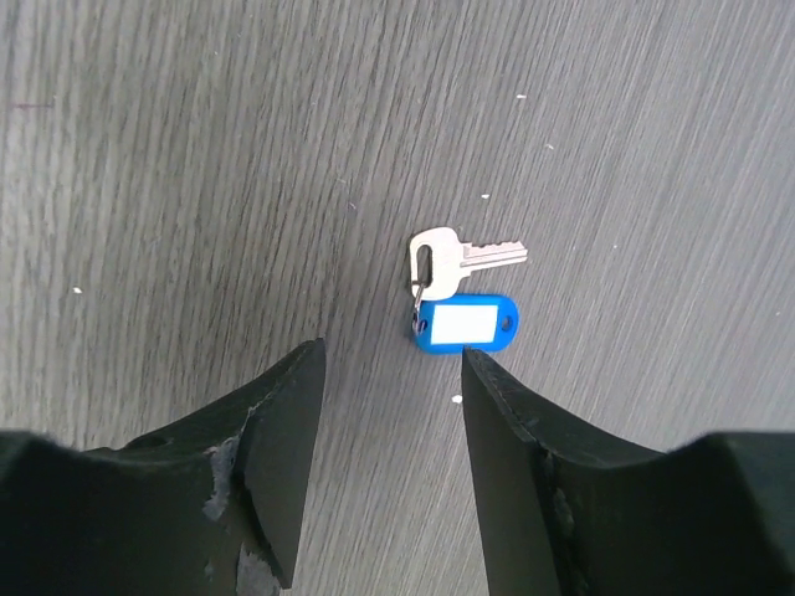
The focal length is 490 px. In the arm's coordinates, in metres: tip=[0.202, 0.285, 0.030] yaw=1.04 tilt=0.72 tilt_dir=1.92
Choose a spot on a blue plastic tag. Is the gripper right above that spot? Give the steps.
Blue plastic tag: at (465, 320)
Going straight down, the gripper lands at: (365, 335)
Offset right in the picture ≈ 0.039 m
Offset up in the picture ≈ -0.001 m
Picture right, in the arm's axes = (cos(yaw), sin(yaw)) = (cos(1.04), sin(1.04)) = (0.506, 0.862)
Picture up, in the arm's axes = (-sin(yaw), cos(yaw)) = (-0.862, 0.506)
Move = offset right · picture right + offset up · picture up = 0.039 · (0.506, 0.862) + (-0.001) · (-0.862, 0.506) = (0.021, 0.033) m
New position = tip + move = (0.202, 0.285) + (0.021, 0.033) = (0.223, 0.318) m
Distance to move = √(0.021² + 0.033²) = 0.039 m
Lined up (within 0.02 m)? 0.039 ≥ 0.02, so no
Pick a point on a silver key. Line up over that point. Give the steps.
Silver key: at (452, 258)
Going straight down, the gripper lands at: (365, 335)
Offset right in the picture ≈ 0.032 m
Offset up in the picture ≈ 0.024 m
Picture right, in the arm's axes = (cos(yaw), sin(yaw)) = (cos(1.04), sin(1.04)) = (0.506, 0.862)
Picture up, in the arm's axes = (-sin(yaw), cos(yaw)) = (-0.862, 0.506)
Move = offset right · picture right + offset up · picture up = 0.032 · (0.506, 0.862) + 0.024 · (-0.862, 0.506) = (-0.004, 0.040) m
New position = tip + move = (0.202, 0.285) + (-0.004, 0.040) = (0.198, 0.325) m
Distance to move = √((-0.004)² + 0.040²) = 0.040 m
Lined up to begin with (within 0.02 m)? 0.040 ≥ 0.02, so no
